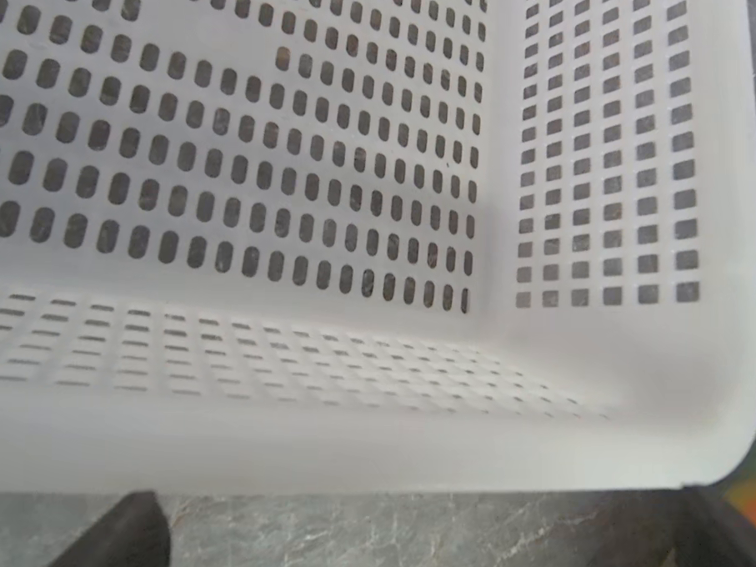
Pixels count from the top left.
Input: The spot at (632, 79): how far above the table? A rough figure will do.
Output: Its height is 7 cm.
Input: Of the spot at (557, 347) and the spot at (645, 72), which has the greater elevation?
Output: The spot at (645, 72) is higher.
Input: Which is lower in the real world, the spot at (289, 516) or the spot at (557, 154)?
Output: It's the spot at (289, 516).
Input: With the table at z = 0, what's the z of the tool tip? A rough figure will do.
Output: The drop is 12 cm.
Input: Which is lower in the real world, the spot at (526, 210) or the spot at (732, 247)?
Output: It's the spot at (526, 210).
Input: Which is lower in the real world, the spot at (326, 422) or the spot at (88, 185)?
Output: It's the spot at (88, 185).
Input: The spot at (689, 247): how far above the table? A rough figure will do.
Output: It's 9 cm up.
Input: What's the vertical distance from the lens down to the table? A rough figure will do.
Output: It's 22 cm up.
